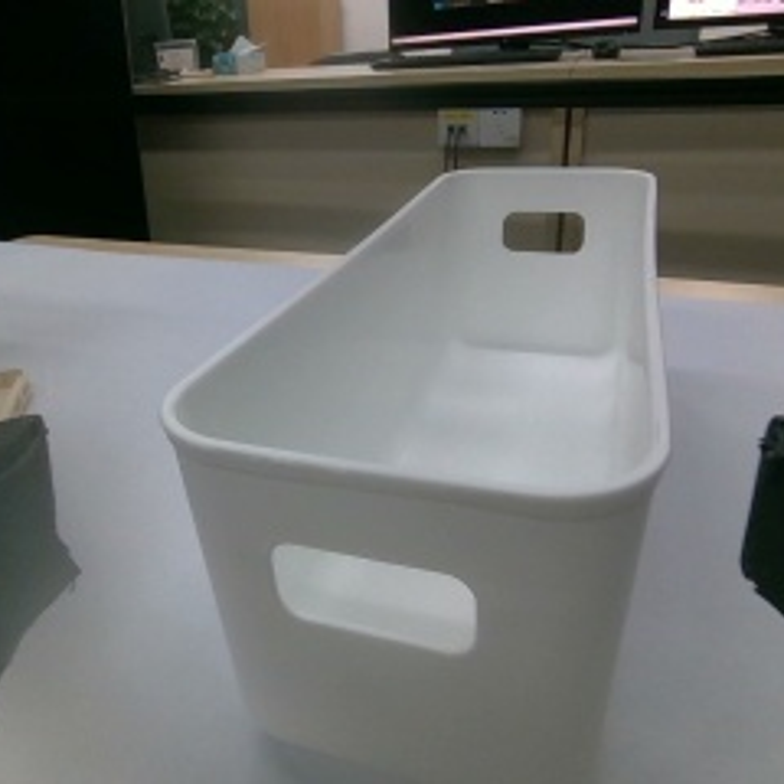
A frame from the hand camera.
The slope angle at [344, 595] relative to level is 2 degrees.
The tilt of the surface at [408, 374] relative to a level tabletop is 88 degrees.
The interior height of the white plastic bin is 4 in.
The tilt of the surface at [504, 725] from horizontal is 87 degrees.
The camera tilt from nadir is 61 degrees.
